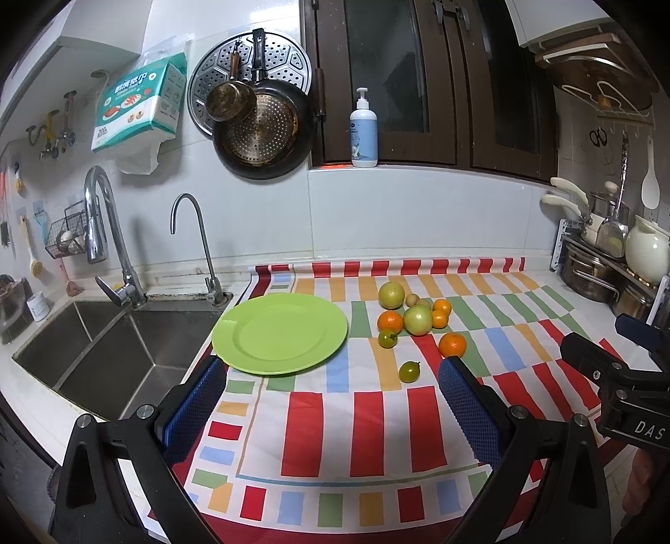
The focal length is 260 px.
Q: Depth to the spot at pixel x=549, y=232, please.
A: 548 mm
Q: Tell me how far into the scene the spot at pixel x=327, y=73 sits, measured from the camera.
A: 458 mm
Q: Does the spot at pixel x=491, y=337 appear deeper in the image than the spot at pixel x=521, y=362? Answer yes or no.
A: yes
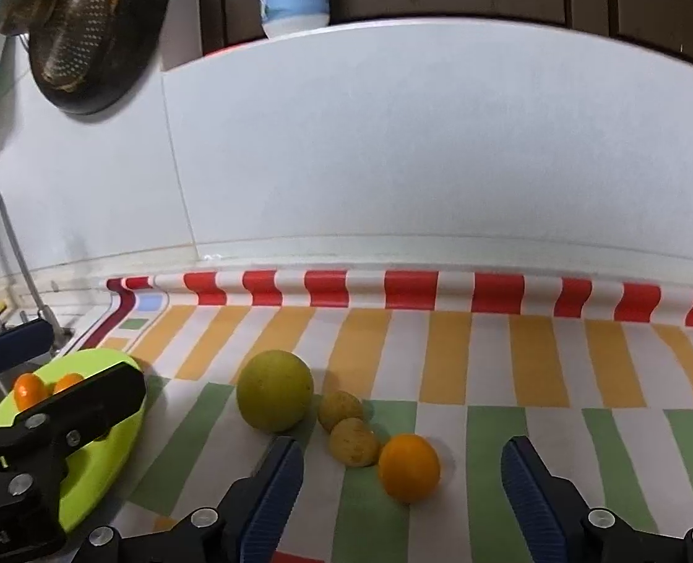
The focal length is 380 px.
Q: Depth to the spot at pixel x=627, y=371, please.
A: 225 mm
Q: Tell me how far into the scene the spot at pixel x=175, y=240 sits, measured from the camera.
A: 389 mm
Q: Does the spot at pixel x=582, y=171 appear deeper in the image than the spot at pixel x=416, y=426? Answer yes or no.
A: yes
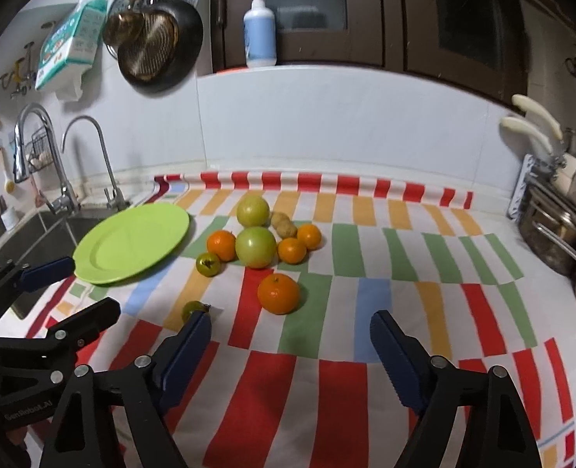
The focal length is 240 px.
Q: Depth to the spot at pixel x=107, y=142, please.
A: 488 mm
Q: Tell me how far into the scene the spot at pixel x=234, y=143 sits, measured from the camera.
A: 457 mm
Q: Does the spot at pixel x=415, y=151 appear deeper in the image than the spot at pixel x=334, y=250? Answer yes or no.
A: yes
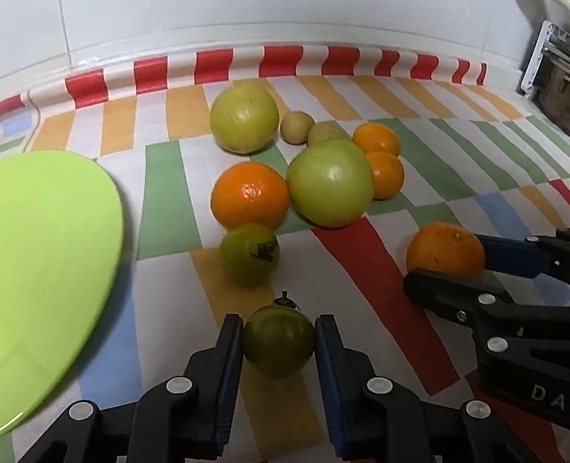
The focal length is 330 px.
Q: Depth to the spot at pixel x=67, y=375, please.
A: 114 mm
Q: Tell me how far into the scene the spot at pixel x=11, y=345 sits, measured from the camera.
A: 111 mm
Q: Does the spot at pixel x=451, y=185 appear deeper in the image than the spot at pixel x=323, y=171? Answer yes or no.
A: yes
